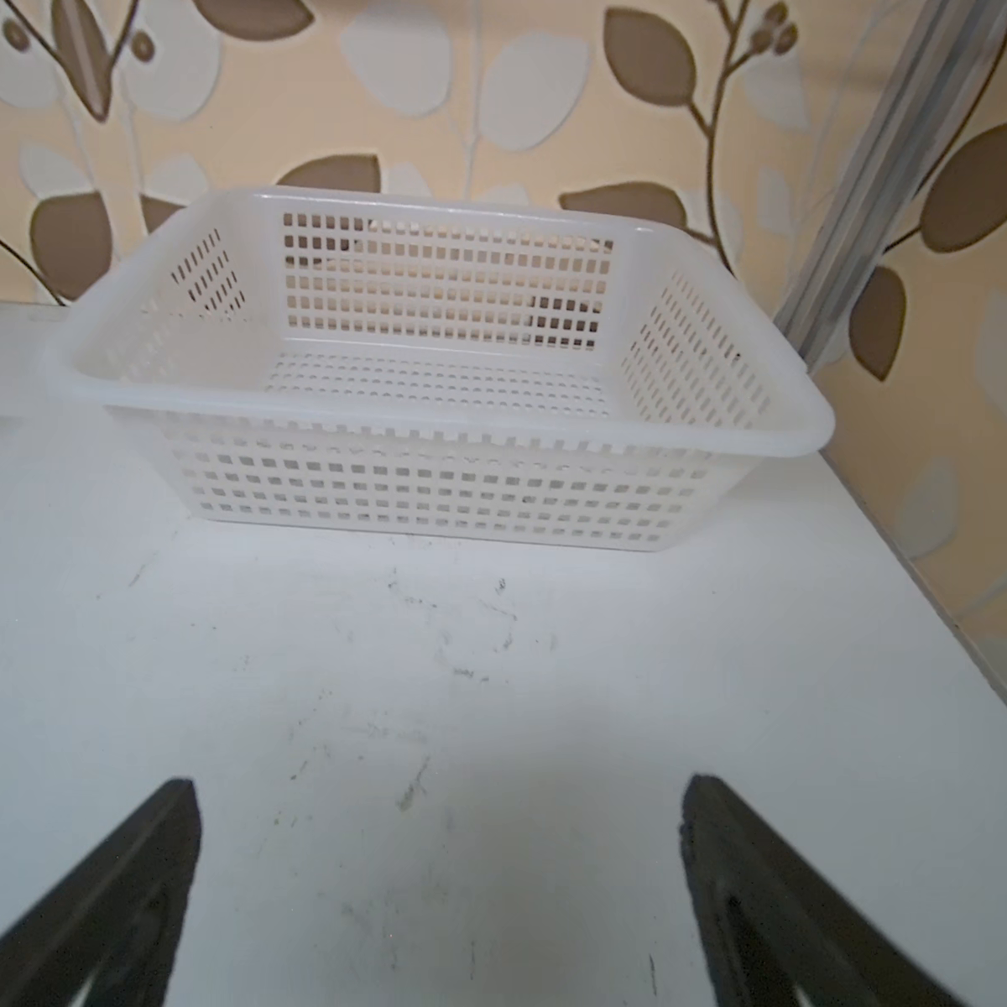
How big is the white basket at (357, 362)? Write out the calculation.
Physical span ≈ 34.3 cm
Edge pixels: (55, 339), (820, 394)
Span in the image = sqrt((820 - 55)^2 + (394 - 339)^2) = 767 px
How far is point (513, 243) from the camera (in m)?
0.423
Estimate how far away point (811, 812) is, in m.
0.230
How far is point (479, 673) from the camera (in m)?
0.264
